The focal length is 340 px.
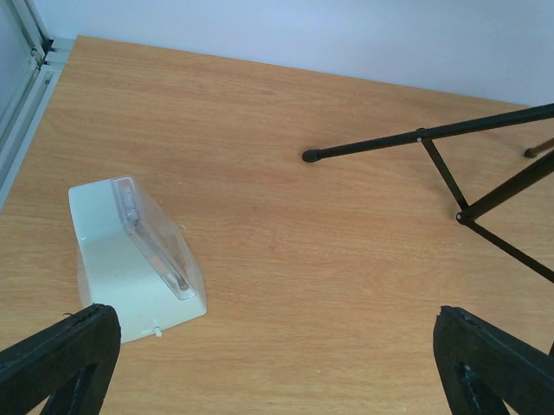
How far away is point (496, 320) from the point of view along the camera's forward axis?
42.3 cm

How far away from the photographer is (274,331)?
0.369 m

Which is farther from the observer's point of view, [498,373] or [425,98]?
[425,98]

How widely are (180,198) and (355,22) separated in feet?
1.195

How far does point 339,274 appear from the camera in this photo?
0.414 metres

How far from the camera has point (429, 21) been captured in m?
0.498

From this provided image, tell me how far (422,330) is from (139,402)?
31.7cm

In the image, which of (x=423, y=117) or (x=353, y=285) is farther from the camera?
(x=423, y=117)

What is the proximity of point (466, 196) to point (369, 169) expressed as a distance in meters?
0.156

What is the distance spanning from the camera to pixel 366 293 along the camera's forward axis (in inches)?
16.08

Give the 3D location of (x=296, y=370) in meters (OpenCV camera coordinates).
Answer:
(0.023, 0.174, 0.355)

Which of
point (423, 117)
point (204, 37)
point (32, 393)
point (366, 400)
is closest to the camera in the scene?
point (32, 393)

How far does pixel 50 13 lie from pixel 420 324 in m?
0.664

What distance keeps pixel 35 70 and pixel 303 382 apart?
57.0 centimetres

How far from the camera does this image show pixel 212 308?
36.9 centimetres

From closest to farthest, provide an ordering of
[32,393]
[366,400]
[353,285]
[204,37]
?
[32,393] → [366,400] → [353,285] → [204,37]

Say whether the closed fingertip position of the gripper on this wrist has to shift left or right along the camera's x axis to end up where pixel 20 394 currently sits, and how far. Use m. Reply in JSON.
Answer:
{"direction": "left", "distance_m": 0.046}

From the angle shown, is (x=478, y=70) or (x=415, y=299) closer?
(x=415, y=299)

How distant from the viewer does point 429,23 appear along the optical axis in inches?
19.77

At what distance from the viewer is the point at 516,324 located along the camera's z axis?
424 millimetres

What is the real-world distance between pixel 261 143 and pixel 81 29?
0.333 meters

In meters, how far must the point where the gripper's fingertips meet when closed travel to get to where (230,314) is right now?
0.291

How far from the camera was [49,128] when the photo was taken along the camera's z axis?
17.13 inches

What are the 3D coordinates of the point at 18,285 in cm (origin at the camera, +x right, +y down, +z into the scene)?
(-26.2, 8.3, 34.4)

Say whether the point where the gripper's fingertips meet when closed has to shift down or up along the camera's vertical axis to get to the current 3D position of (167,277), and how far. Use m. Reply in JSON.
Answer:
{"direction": "down", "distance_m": 0.022}

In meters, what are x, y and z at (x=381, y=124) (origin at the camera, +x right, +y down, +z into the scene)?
(0.173, -0.131, 0.547)

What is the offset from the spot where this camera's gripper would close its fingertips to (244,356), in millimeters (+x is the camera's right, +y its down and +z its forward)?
(-32, 125, 257)
